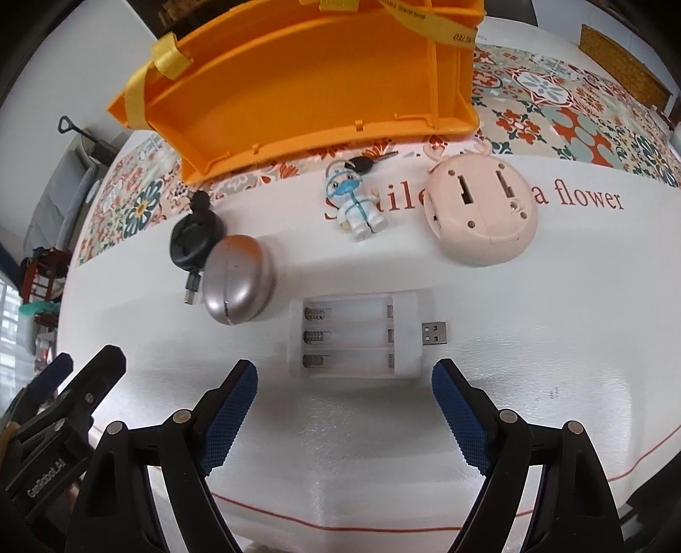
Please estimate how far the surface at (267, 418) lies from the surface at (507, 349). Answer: The distance is about 154 millimetres.
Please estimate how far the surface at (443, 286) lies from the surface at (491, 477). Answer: The distance is about 116 millimetres.
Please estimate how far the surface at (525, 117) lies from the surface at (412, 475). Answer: The distance is about 317 millimetres.
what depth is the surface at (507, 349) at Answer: 129 millimetres.
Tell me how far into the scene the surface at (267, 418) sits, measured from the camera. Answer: The camera is 151 millimetres from the surface at (267, 418).
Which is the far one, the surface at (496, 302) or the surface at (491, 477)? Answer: The surface at (496, 302).
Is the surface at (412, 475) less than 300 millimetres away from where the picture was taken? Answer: Yes
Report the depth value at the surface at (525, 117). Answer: 170 millimetres or so.
